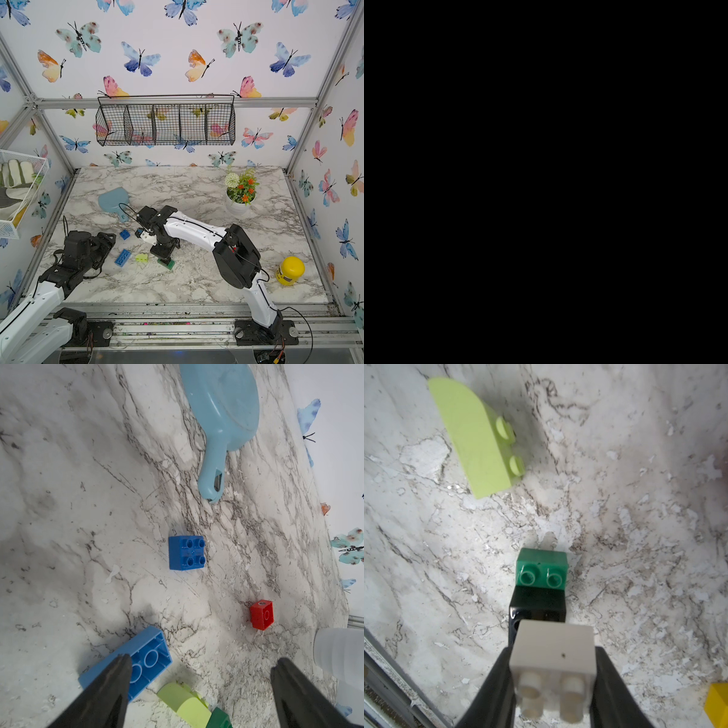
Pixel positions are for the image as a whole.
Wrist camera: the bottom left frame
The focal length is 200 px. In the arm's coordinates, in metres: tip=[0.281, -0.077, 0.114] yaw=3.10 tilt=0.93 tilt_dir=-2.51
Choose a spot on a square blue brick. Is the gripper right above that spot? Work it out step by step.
Square blue brick: pixel (186, 552)
Where the gripper would land: (109, 621)
Gap right in the image ≈ 0.064 m
Gap up in the image ≈ 0.053 m
Image right, in the arm's axes = (cos(yaw), sin(yaw)) = (cos(3.10), sin(3.10)) = (-0.999, 0.042)
Image up, in the arm's axes = (-sin(yaw), cos(yaw)) = (-0.042, -0.999)
Move = gap right * image right + gap up * image up = 0.064 * (-0.999, 0.042) + 0.053 * (-0.042, -0.999) = (-0.066, -0.050) m
New position = tip + move = (0.281, -0.077) + (-0.066, -0.050) = (0.215, -0.127) m
Length of the move = sqrt((-0.066)^2 + (-0.050)^2) = 0.083 m
Lined up (within 0.02 m)? 0.083 >= 0.02, so no
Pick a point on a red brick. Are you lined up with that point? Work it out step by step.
Red brick: pixel (261, 614)
Where the gripper would land: (109, 621)
Gap right in the image ≈ 0.203 m
Gap up in the image ≈ -0.026 m (as if seen from straight overhead; perspective puts the point's pixel above the landing spot)
Image right, in the arm's axes = (cos(yaw), sin(yaw)) = (cos(3.10), sin(3.10)) = (-0.999, 0.042)
Image up, in the arm's axes = (-sin(yaw), cos(yaw)) = (-0.042, -0.999)
Move = gap right * image right + gap up * image up = 0.203 * (-0.999, 0.042) + (-0.026) * (-0.042, -0.999) = (-0.202, 0.034) m
New position = tip + move = (0.281, -0.077) + (-0.202, 0.034) = (0.079, -0.043) m
Length of the move = sqrt((-0.202)^2 + 0.034^2) = 0.205 m
Lined up (within 0.02 m)? 0.205 >= 0.02, so no
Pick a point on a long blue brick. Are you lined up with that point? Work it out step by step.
Long blue brick: pixel (145, 657)
Where the gripper would land: (109, 621)
Gap right in the image ≈ 0.020 m
Gap up in the image ≈ -0.026 m
Image right, in the arm's axes = (cos(yaw), sin(yaw)) = (cos(3.10), sin(3.10)) = (-0.999, 0.042)
Image up, in the arm's axes = (-sin(yaw), cos(yaw)) = (-0.042, -0.999)
Move = gap right * image right + gap up * image up = 0.020 * (-0.999, 0.042) + (-0.026) * (-0.042, -0.999) = (-0.019, 0.027) m
New position = tip + move = (0.281, -0.077) + (-0.019, 0.027) = (0.262, -0.050) m
Length of the move = sqrt((-0.019)^2 + 0.027^2) = 0.033 m
Lined up (within 0.02 m)? 0.033 >= 0.02, so no
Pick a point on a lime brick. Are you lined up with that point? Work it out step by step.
Lime brick: pixel (184, 701)
Where the gripper would land: (109, 621)
Gap right in the image ≈ 0.054 m
Gap up in the image ≈ -0.070 m
Image right, in the arm's axes = (cos(yaw), sin(yaw)) = (cos(3.10), sin(3.10)) = (-0.999, 0.042)
Image up, in the arm's axes = (-sin(yaw), cos(yaw)) = (-0.042, -0.999)
Move = gap right * image right + gap up * image up = 0.054 * (-0.999, 0.042) + (-0.070) * (-0.042, -0.999) = (-0.051, 0.072) m
New position = tip + move = (0.281, -0.077) + (-0.051, 0.072) = (0.230, -0.005) m
Length of the move = sqrt((-0.051)^2 + 0.072^2) = 0.088 m
Lined up (within 0.02 m)? 0.088 >= 0.02, so no
